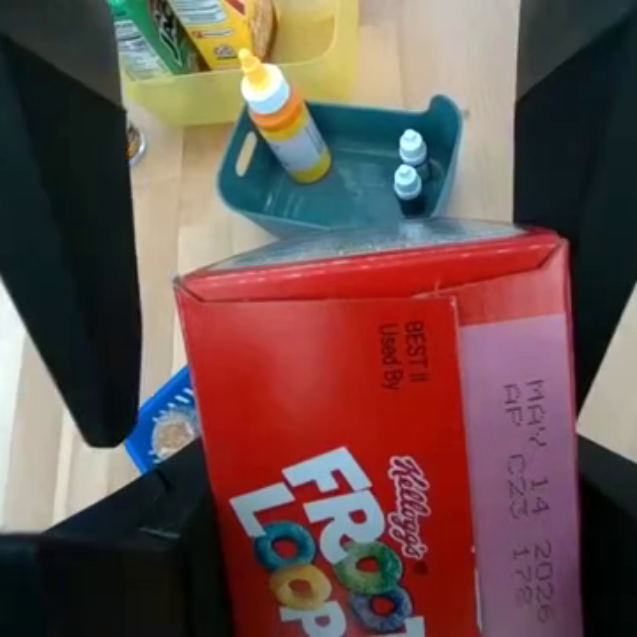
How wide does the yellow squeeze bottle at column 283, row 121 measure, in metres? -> roughly 0.035 m
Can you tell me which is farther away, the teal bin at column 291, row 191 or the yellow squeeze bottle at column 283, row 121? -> the teal bin
